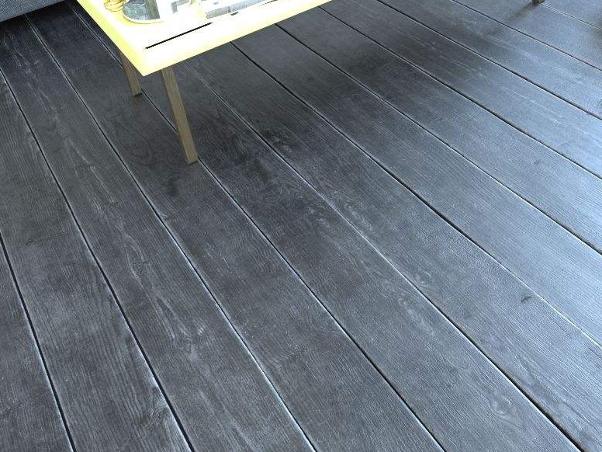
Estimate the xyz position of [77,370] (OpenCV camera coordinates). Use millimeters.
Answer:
(-431, 277, 1355)

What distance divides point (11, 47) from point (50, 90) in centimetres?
42

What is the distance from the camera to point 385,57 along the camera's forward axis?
2.03 m

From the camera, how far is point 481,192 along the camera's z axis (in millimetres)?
1564

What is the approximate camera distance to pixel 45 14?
2576mm

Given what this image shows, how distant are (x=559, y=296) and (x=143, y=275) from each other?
856 mm

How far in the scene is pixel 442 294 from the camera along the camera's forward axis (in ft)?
4.51

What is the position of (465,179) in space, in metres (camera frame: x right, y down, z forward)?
(0.38, -0.11, 1.60)

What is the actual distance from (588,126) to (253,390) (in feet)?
3.41

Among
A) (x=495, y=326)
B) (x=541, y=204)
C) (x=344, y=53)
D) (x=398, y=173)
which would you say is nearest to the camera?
(x=495, y=326)

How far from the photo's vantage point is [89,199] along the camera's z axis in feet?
5.64

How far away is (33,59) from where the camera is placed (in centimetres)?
231

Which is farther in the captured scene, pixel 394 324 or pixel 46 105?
pixel 46 105

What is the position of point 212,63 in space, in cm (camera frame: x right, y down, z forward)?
(-28, -52, 213)

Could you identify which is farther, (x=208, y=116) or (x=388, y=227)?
(x=208, y=116)

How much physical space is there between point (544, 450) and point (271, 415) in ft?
1.47

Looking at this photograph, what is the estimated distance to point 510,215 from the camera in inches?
59.2

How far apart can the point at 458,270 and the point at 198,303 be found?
53 cm

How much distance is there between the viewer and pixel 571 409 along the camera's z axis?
3.86ft

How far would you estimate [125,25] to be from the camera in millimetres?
10573

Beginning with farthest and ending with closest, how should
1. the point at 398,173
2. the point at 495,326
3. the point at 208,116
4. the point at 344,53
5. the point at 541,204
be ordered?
1. the point at 344,53
2. the point at 208,116
3. the point at 398,173
4. the point at 541,204
5. the point at 495,326

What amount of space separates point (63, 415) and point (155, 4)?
10254 mm

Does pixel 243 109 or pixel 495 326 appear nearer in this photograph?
pixel 495 326
